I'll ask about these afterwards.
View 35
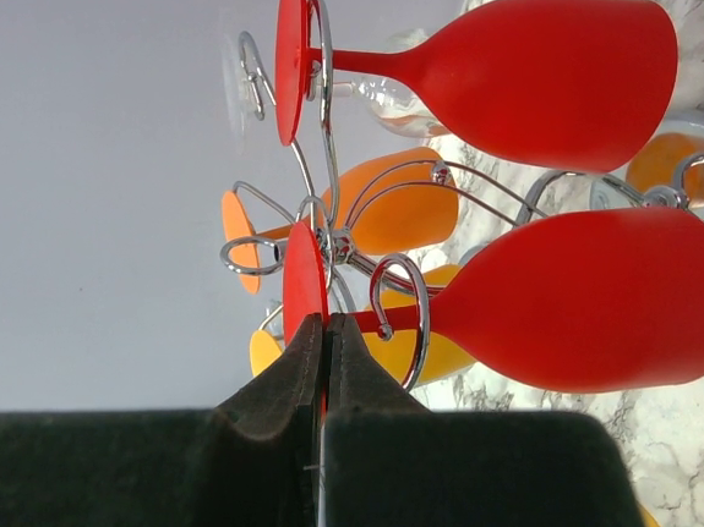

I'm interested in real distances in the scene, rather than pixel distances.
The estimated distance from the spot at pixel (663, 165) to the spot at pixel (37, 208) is 66.1cm.
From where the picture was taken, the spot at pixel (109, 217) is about 62.1cm away.
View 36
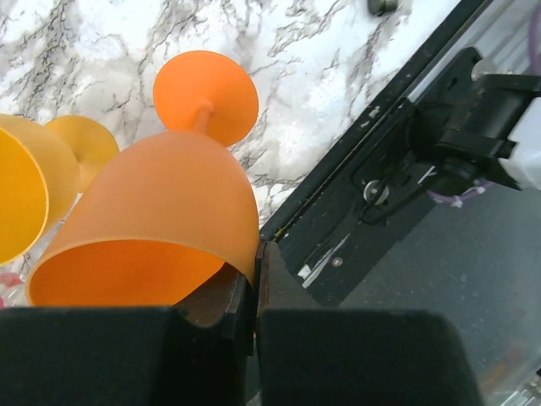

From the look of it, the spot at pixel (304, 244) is 39.9cm from the camera.
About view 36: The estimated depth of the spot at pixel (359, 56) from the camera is 34.8cm.
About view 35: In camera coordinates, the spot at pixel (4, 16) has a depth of 44.4cm.
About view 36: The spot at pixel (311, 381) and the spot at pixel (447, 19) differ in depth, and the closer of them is the spot at pixel (311, 381).
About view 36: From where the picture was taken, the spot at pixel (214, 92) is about 22.2cm away.
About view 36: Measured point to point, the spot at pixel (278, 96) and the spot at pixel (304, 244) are 17.2cm apart.
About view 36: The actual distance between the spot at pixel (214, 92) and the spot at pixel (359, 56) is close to 20.0cm.
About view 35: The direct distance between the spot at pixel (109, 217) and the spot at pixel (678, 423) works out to 66.8cm.
